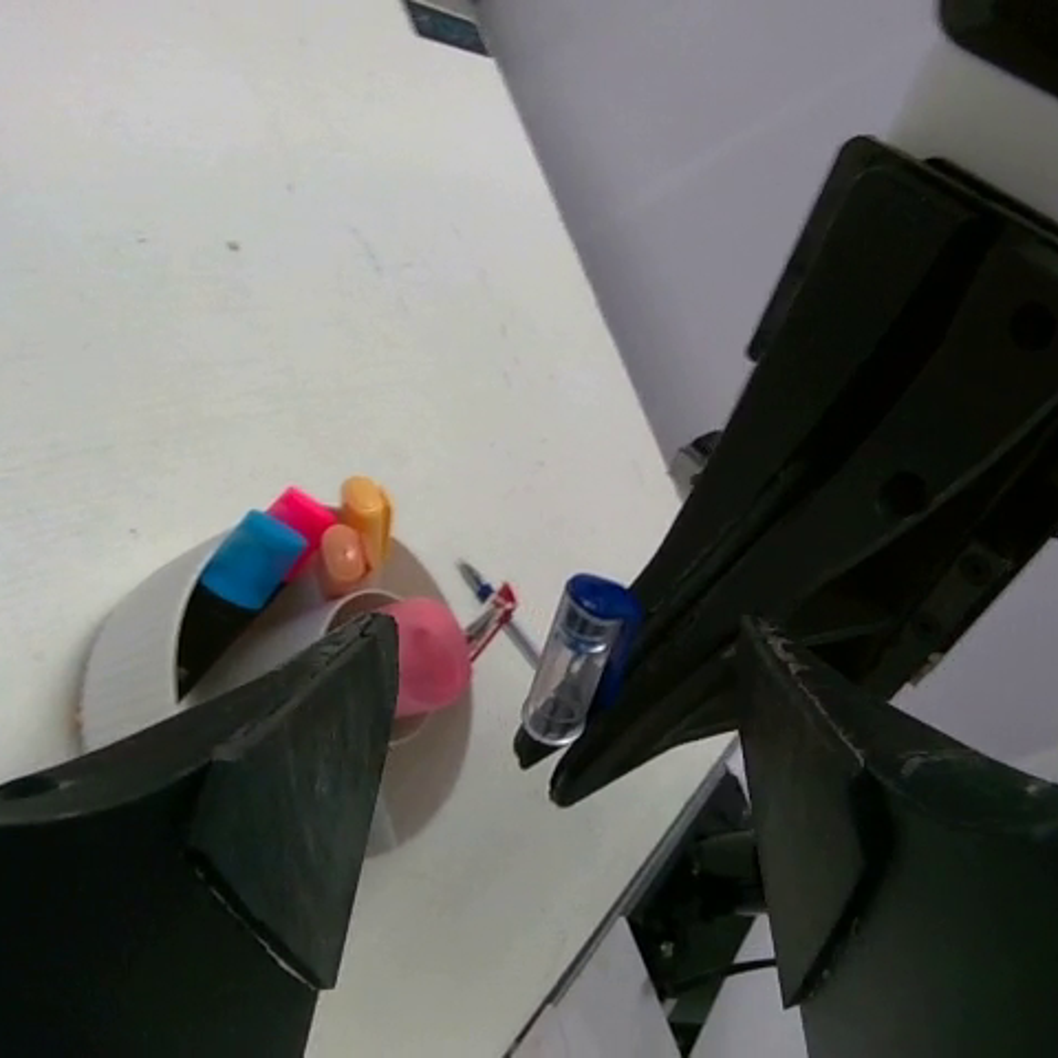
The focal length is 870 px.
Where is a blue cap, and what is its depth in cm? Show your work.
Location: (261, 552)
Endpoints: (223, 599), (281, 523)
Apparent size = √((281 - 223)² + (599 - 523)²) = 96 px
Real size ≈ 3.6 cm
Distance = focal length · real size / apparent size = 870 · 3.6 / 96 = 32.6 cm
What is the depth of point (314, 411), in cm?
50.6
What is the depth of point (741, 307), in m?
0.822
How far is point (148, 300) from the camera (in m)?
0.438
